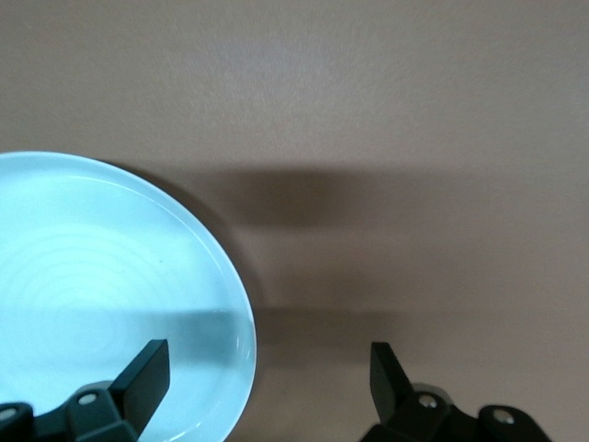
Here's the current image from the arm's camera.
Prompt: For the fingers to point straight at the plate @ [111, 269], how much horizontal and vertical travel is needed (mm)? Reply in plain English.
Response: Move 82 millimeters left and 34 millimeters up.

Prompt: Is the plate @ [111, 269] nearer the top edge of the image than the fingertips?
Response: Yes.

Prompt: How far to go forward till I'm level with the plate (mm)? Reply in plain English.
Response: Looks like 19 millimeters.

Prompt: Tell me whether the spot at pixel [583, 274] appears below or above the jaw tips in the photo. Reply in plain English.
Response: The spot at pixel [583, 274] appears above the jaw tips in the photo.

